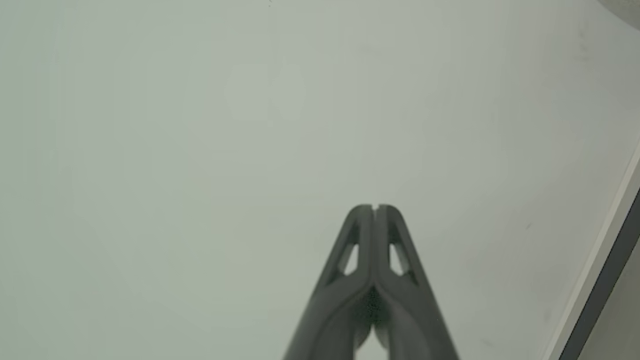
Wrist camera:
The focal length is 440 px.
Q1. What depth does the camera see the point at x=96, y=237 at, in millimeters?
A1. About 725 millimetres

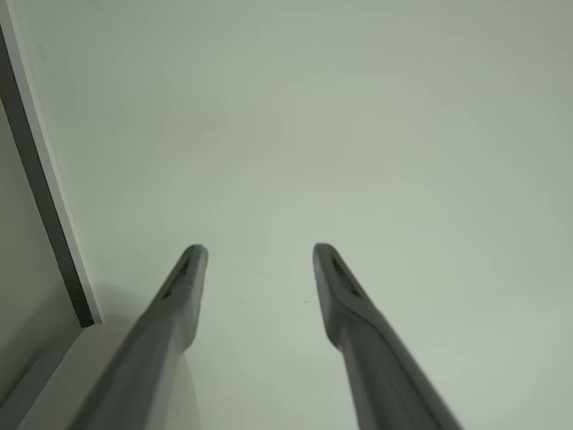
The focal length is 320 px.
Q2. What depth does the camera see the point at x=189, y=212 at, in millimeters?
A2. About 654 millimetres

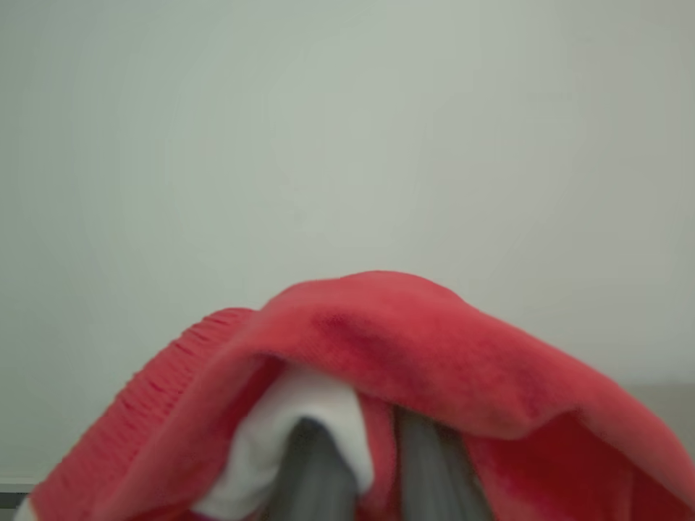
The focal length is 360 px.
Q3. What depth does the camera see the point at x=95, y=338 at, in millimeters?
A3. About 634 millimetres

